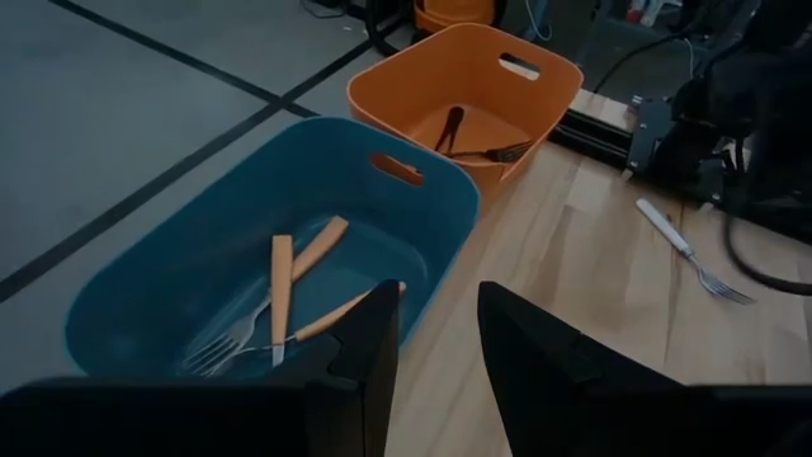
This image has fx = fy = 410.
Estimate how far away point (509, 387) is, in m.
0.084
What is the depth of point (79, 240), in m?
1.366
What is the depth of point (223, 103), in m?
1.944
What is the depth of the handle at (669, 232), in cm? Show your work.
True size ~ 9.0 cm
Edges: (638, 199), (691, 255)
Apparent size = sqrt((691 - 638)**2 + (255 - 199)**2) = 77 px
Depth = focal length * true size / apparent size = 410 * 9.0 / 77 = 47.9 cm
